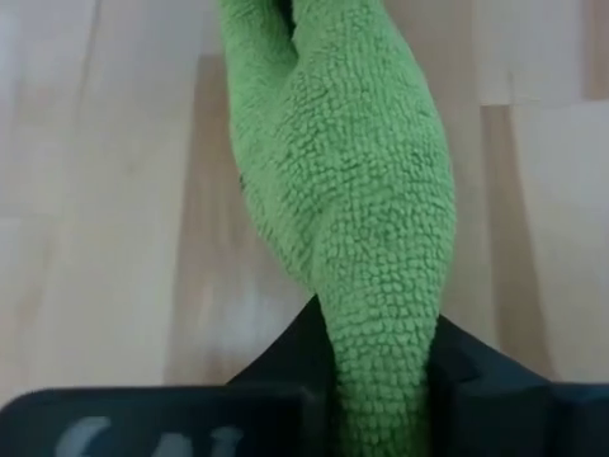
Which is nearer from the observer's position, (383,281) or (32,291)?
(383,281)

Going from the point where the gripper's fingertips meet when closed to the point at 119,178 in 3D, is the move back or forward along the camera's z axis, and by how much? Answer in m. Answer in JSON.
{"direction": "forward", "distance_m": 0.027}

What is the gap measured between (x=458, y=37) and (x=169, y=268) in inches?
4.42

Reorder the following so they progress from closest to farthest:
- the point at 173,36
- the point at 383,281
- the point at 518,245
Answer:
the point at 383,281 < the point at 518,245 < the point at 173,36

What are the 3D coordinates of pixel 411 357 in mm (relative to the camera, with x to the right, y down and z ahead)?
(20, 24, 74)

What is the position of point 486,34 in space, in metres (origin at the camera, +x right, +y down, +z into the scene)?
(0.056, -0.059, 0.123)

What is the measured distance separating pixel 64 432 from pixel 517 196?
11.2 centimetres

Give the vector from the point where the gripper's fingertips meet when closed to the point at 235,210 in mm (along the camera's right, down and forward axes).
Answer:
(-35, -26, 14)

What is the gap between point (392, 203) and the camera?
83mm

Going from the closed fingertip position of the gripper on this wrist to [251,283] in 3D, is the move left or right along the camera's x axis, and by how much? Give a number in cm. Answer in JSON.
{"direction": "left", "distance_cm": 2.9}

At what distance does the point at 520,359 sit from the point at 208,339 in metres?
0.082

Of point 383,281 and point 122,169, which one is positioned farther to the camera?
point 122,169

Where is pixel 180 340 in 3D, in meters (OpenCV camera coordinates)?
(-0.035, 0.032, 0.117)

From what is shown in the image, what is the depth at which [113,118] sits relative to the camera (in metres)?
0.143

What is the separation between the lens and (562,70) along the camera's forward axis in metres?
0.116

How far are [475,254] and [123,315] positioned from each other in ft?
0.335

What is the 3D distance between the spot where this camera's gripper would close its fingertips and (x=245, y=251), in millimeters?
35

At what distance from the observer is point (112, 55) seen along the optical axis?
15.0 cm

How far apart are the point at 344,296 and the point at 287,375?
0.022 metres

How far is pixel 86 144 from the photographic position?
0.143 metres

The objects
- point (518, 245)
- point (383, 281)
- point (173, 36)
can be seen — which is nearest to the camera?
point (383, 281)

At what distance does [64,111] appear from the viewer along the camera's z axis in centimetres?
14.8

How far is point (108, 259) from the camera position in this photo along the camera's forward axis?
12.9 cm

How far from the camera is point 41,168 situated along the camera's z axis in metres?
0.145

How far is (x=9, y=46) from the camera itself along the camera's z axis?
160mm

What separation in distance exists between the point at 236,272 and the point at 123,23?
0.105m
